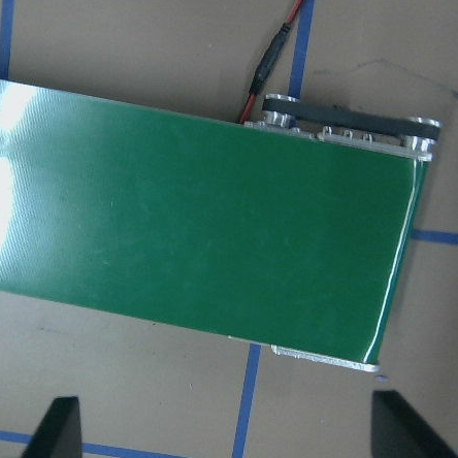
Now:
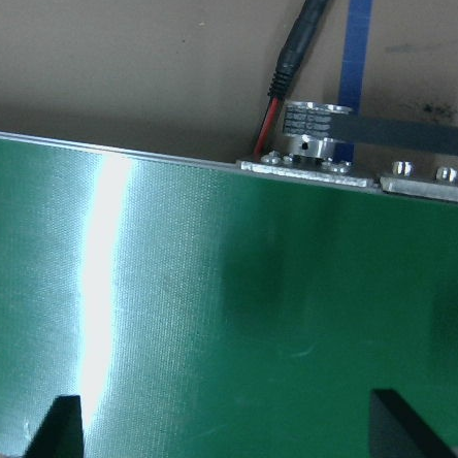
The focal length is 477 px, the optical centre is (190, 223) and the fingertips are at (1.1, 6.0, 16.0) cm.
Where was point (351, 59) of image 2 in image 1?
[295, 75]
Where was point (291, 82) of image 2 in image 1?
[262, 85]
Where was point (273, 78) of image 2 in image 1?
[252, 82]
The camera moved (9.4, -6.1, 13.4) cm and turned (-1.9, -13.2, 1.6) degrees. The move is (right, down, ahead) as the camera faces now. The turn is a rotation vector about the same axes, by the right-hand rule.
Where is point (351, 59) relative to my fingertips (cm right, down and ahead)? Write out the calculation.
Same point in image 1: (295, 75)
Lens distortion: small
With the camera's turn undone = (295, 75) rotated by (1.9, 13.2, -1.6) degrees = (416, 40)
Parallax in x = 416 - 351 = 65 px
Pixels from centre = 416 - 190 = 226 px
Depth = (focal length · move right - pixels from centre · move ahead) / parallax = (477 · 9.4 - 226 · 13.4) / 65 = (4483.8 - 3028.4) / 65 = 1455.4 / 65 = 22.4 cm
Right of the camera = (x - centre x) · depth / focal length = (351 - 190) · 22.4 / 477 = 7.6 cm
Down from the camera = (y - centre y) · depth / focal length = (59 - 223) · 22.4 / 477 = -7.7 cm
Offset = (right, down, depth) - fingertips = (7.6, -7.7, 22.4) - (1.1, 6.0, 16.0) = (6.5, -13.7, 6.4) cm
If I closed now, would that point be between the fingertips? no
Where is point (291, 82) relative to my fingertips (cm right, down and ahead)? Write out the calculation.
Same point in image 1: (262, 85)
Lens distortion: small
With the camera's turn undone = (262, 85) rotated by (1.9, 13.2, -1.6) degrees = (378, 54)
Parallax in x = 378 - 291 = 87 px
Pixels from centre = 378 - 190 = 188 px
Depth = (focal length · move right - pixels from centre · move ahead) / parallax = (477 · 9.4 - 188 · 13.4) / 87 = (4483.8 - 2519.2) / 87 = 1964.6 / 87 = 22.6 cm
Right of the camera = (x - centre x) · depth / focal length = (291 - 190) · 22.6 / 477 = 4.8 cm
Down from the camera = (y - centre y) · depth / focal length = (82 - 223) · 22.6 / 477 = -6.7 cm
Offset = (right, down, depth) - fingertips = (4.8, -6.7, 22.6) - (1.1, 6.0, 16.0) = (3.7, -12.7, 6.6) cm
If I closed now, would that point be between the fingertips? no
